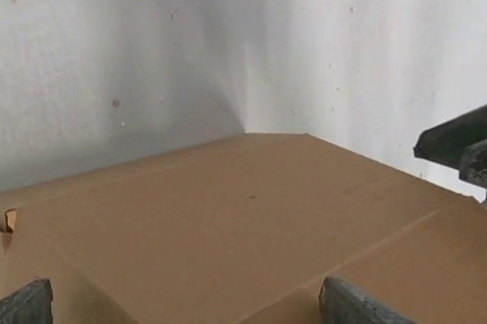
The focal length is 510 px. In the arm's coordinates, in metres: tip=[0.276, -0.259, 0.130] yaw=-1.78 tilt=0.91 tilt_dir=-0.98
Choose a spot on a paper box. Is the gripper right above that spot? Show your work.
Paper box: at (250, 249)
Going straight down, the gripper lands at: (183, 287)
Offset right in the picture ≈ 0.031 m
Offset up in the picture ≈ 0.004 m
Picture right, in the arm's axes = (cos(yaw), sin(yaw)) = (cos(-1.78), sin(-1.78)) = (-0.208, -0.978)
Picture up, in the arm's axes = (-sin(yaw), cos(yaw)) = (0.978, -0.208)
Move = offset right * picture right + offset up * picture up = 0.031 * (-0.208, -0.978) + 0.004 * (0.978, -0.208) = (-0.003, -0.031) m
Target = tip + move = (0.276, -0.259) + (-0.003, -0.031) = (0.273, -0.290) m
Length of the move = sqrt((-0.003)^2 + (-0.031)^2) = 0.031 m
Lined up (within 0.02 m)? 0.031 >= 0.02, so no
